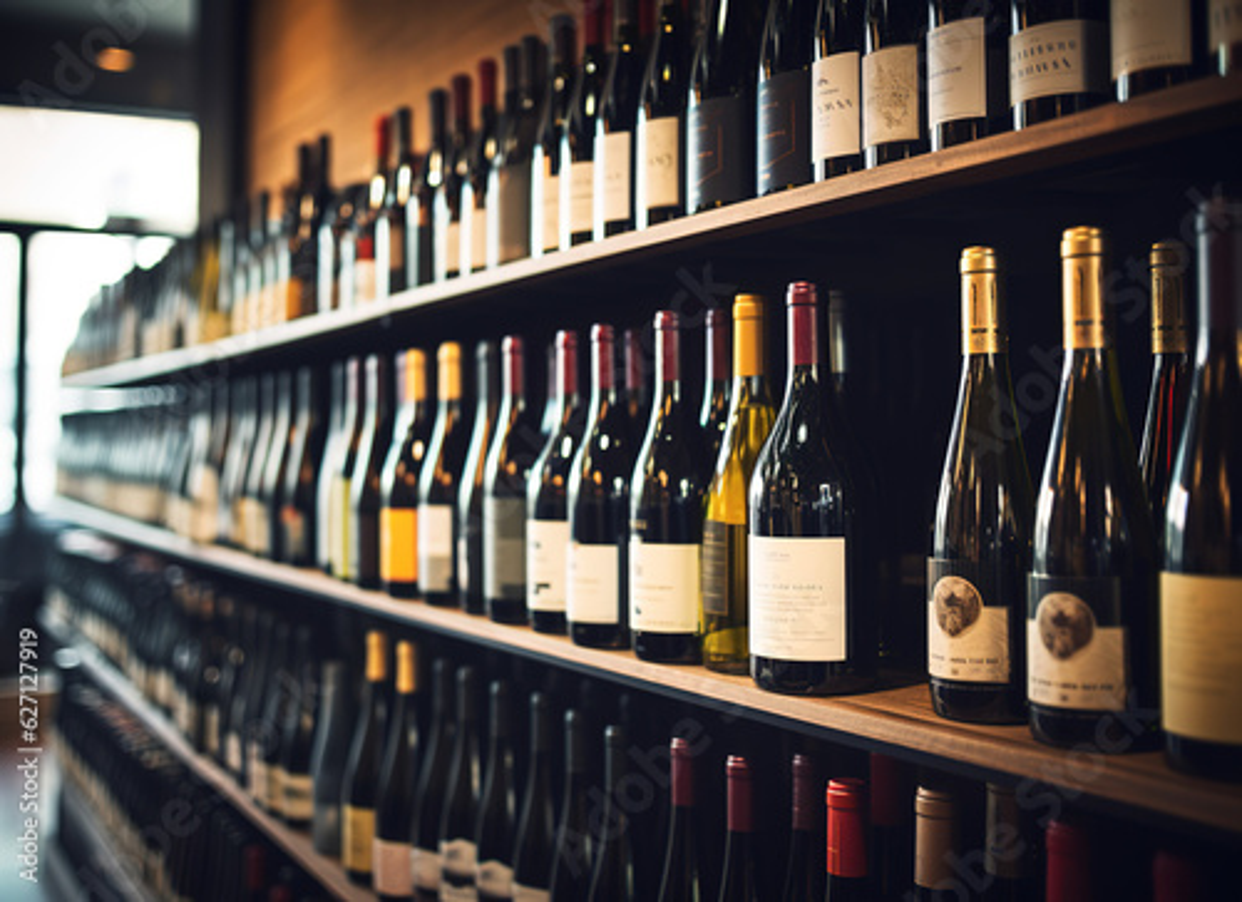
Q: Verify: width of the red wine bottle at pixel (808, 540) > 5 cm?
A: Yes
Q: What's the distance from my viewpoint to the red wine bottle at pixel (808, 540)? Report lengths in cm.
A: 120.8
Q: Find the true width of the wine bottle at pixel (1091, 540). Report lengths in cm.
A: 7.1
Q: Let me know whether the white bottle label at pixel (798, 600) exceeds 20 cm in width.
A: No
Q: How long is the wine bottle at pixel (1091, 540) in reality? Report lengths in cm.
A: 32.1
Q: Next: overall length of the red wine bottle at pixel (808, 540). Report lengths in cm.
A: 29.7
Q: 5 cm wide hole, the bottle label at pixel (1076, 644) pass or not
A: No
